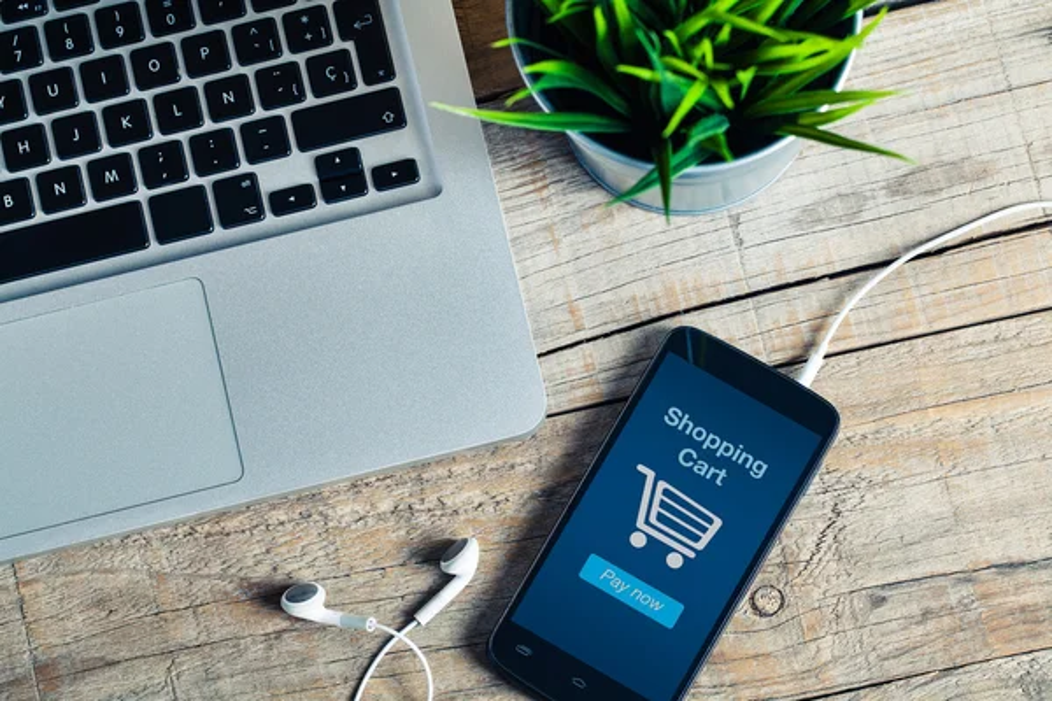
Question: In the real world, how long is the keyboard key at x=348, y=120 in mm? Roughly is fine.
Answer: Around 40 mm long.

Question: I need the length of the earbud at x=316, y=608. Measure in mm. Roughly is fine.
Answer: It measures roughly 37 mm.

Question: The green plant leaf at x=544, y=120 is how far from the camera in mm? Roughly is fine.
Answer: Maybe 516 mm.

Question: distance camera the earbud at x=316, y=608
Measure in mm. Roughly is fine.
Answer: The earbud at x=316, y=608 sits about 618 mm away.

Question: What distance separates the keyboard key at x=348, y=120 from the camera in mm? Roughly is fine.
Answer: That's 598 mm.

